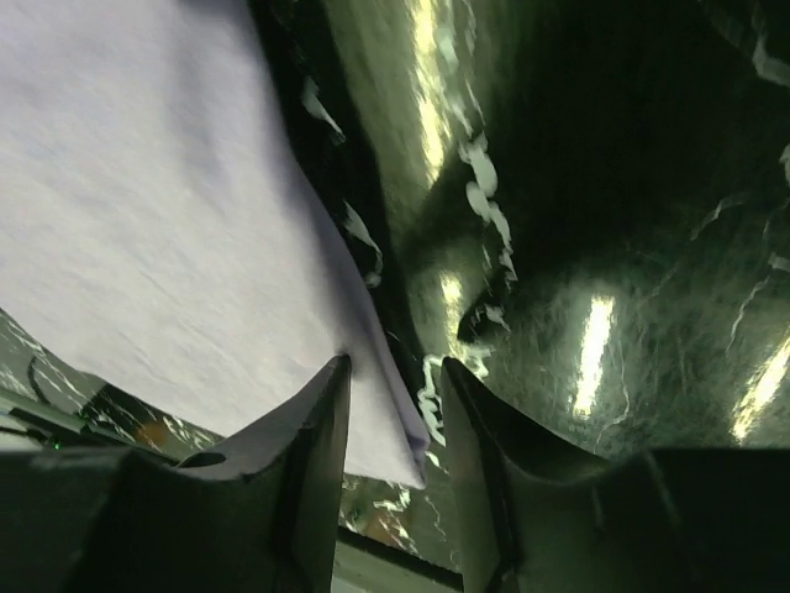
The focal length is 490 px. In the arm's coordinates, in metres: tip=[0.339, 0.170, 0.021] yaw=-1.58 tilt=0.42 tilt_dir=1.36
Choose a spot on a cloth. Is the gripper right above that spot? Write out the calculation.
Cloth: pixel (177, 260)
Where the gripper would land: (410, 334)
Offset right in the image ≈ -0.075 m
Offset up in the image ≈ 0.019 m
Image right, in the arm's axes = (cos(yaw), sin(yaw)) = (cos(-1.58), sin(-1.58)) = (-0.009, -1.000)
Image up, in the arm's axes = (-sin(yaw), cos(yaw)) = (1.000, -0.009)
Move = offset right × image right + offset up × image up = -0.075 × (-0.009, -1.000) + 0.019 × (1.000, -0.009) = (0.020, 0.075) m
New position = tip + move = (0.339, 0.170) + (0.020, 0.075) = (0.359, 0.245) m
Length of the move = √(0.020² + 0.075²) = 0.078 m
Lined up (within 0.02 m)? 0.078 ≥ 0.02, so no
